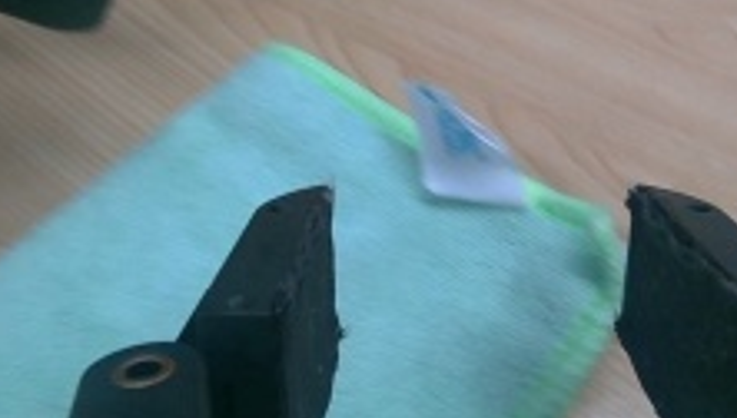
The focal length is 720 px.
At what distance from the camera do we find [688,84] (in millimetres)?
186

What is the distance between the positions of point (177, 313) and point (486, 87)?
9.8 cm

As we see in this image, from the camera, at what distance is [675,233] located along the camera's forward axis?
0.285 ft

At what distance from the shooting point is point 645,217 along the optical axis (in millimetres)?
93

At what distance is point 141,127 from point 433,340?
0.343ft

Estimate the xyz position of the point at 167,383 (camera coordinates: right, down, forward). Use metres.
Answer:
(-0.019, 0.016, 0.068)

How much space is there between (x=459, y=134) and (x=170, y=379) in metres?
0.121

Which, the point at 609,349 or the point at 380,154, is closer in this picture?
the point at 609,349

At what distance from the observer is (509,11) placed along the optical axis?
0.212 meters

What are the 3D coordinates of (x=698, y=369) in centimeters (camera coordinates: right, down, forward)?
(3.7, 1.8, 7.9)

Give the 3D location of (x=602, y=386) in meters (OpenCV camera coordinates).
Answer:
(0.048, 0.036, 0.144)

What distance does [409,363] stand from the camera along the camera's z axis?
0.153 metres

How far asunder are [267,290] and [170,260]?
106mm

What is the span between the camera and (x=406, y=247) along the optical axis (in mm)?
169

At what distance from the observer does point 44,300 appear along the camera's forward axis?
175 mm

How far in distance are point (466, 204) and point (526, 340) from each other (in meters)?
0.037

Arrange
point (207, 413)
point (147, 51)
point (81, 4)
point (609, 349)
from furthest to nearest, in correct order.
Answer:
point (147, 51) > point (81, 4) > point (609, 349) > point (207, 413)

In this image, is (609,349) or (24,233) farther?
(24,233)

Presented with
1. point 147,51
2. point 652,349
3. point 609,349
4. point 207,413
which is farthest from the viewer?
point 147,51

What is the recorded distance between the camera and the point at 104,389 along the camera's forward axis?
0.068 m

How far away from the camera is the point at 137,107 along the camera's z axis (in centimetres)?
20.9

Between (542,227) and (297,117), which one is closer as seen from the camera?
(542,227)

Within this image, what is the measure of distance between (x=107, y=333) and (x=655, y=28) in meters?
0.165
